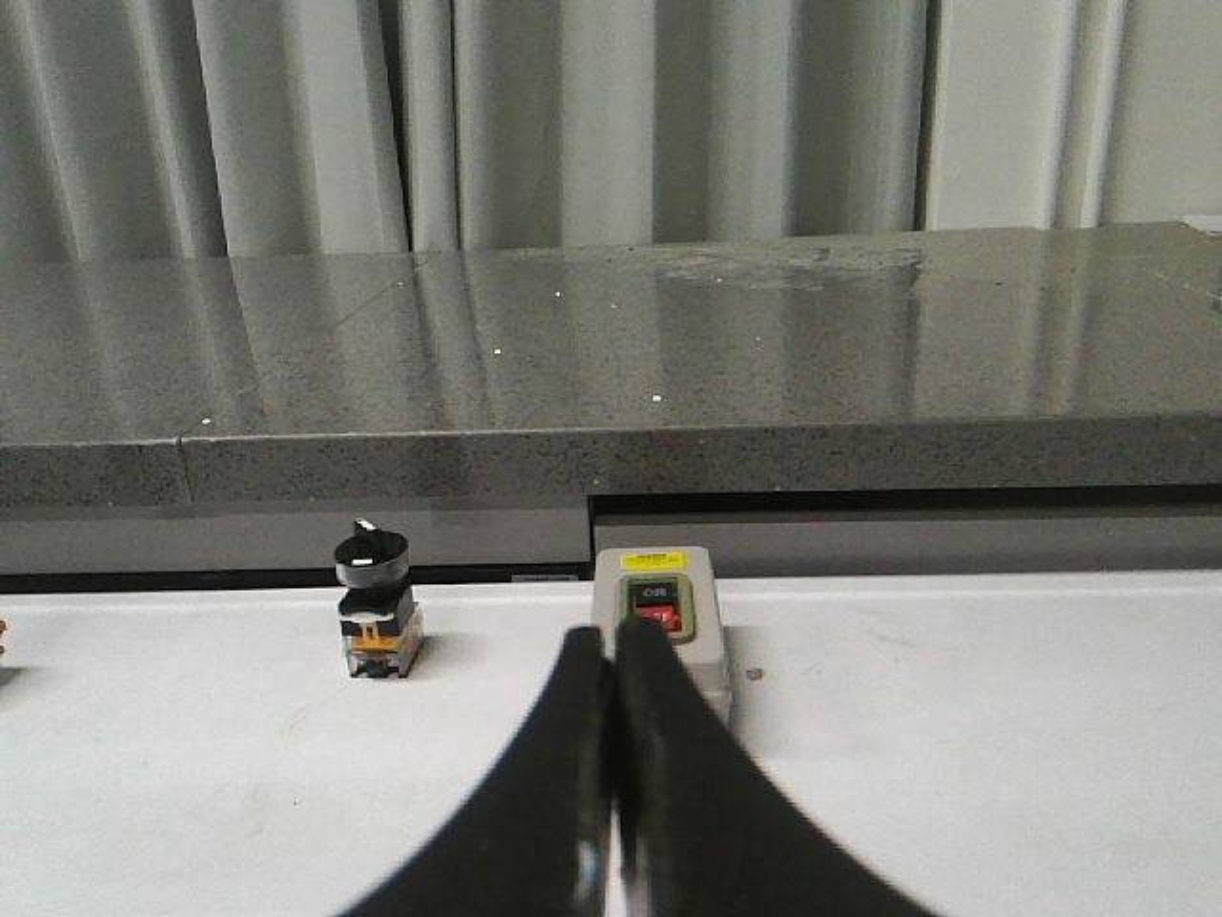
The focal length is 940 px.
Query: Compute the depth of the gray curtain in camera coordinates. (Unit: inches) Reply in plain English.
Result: It's about 43.2 inches away.
